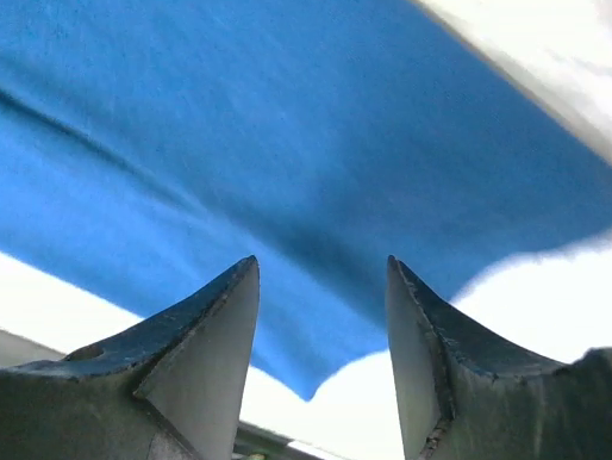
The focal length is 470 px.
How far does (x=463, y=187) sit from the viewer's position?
14.7cm

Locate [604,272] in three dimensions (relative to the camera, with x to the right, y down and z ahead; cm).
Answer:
(10.9, 1.6, 16.4)

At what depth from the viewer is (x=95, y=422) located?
5.5cm

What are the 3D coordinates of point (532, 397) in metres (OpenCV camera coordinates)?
(0.021, 0.015, 0.042)

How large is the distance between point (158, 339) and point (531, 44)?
0.352 ft

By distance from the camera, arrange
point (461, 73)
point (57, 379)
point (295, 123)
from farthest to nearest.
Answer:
point (295, 123), point (461, 73), point (57, 379)

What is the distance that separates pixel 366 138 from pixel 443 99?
27 millimetres

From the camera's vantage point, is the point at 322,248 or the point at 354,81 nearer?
the point at 354,81

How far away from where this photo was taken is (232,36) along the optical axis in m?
0.126

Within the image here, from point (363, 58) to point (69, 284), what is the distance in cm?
19.6

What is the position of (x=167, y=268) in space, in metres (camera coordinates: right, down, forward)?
(-0.065, 0.018, 0.226)

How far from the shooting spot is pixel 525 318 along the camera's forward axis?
19.6 centimetres

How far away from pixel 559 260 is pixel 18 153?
0.203 meters

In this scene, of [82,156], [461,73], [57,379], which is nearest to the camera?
[57,379]

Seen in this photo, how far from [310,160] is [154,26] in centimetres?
5.9

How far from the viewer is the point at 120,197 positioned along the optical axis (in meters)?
0.189

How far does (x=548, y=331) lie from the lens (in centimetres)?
20.0

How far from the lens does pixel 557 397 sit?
0.124ft

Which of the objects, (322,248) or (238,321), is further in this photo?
(322,248)

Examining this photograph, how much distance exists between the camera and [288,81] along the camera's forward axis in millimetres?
133

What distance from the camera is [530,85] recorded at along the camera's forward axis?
0.386 ft

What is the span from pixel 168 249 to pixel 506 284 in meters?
0.145

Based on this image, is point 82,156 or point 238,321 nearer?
point 238,321
